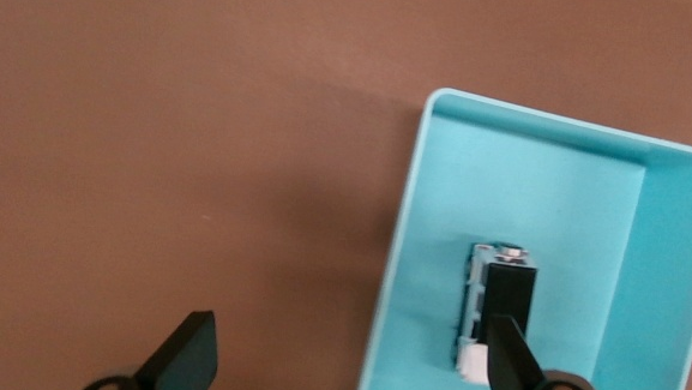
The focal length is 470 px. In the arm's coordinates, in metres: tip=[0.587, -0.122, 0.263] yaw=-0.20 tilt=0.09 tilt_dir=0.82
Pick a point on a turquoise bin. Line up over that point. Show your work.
Turquoise bin: pixel (619, 215)
Spot straight below the gripper: (358, 212)
Offset right in the image ≈ 0.248 m
Offset up in the image ≈ -0.007 m
Image right, in the arm's axes = (cos(yaw), sin(yaw)) = (cos(-0.20), sin(-0.20)) = (0.980, -0.199)
Image up, in the arm's axes = (-sin(yaw), cos(yaw)) = (0.199, 0.980)
Move = offset right × image right + offset up × image up = 0.248 × (0.980, -0.199) + (-0.007) × (0.199, 0.980) = (0.242, -0.056) m
New position = tip + move = (0.587, -0.122) + (0.242, -0.056) = (0.829, -0.178) m
Length of the move = √(0.242² + (-0.056)²) = 0.248 m
Lined up before moving (within 0.02 m)? 0.248 ≥ 0.02, so no
